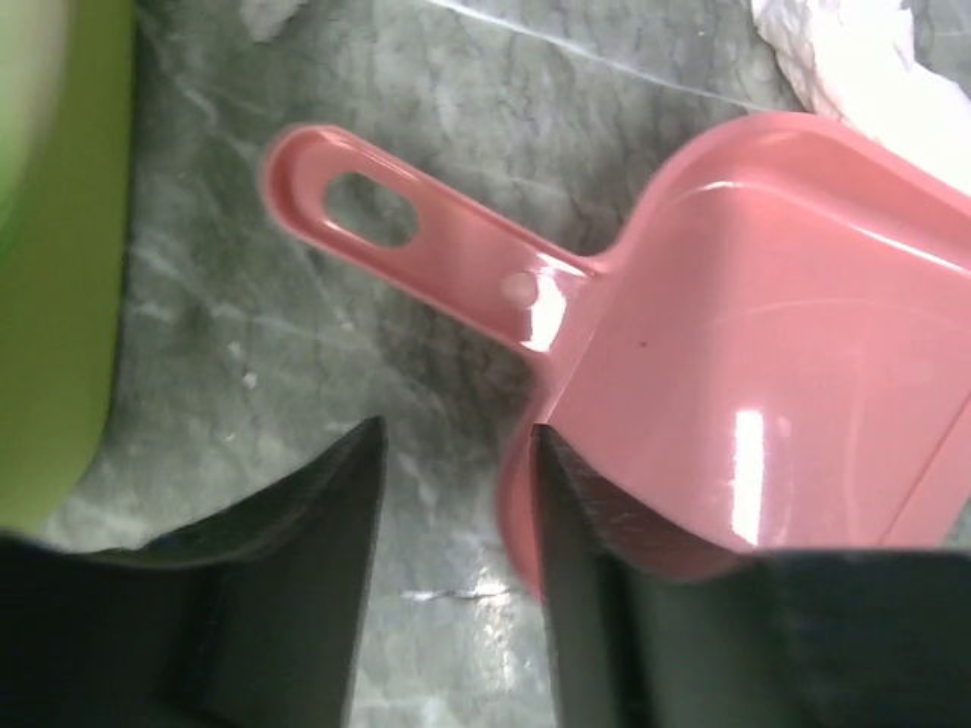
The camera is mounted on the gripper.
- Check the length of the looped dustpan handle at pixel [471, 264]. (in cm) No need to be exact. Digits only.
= 8
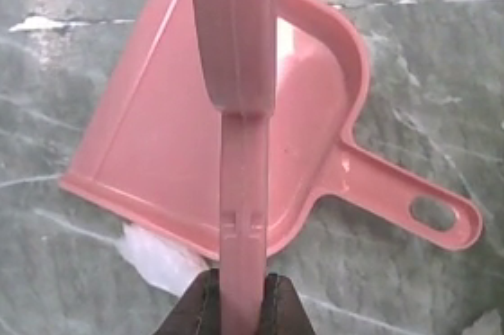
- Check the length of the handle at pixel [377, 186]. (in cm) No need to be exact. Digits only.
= 8
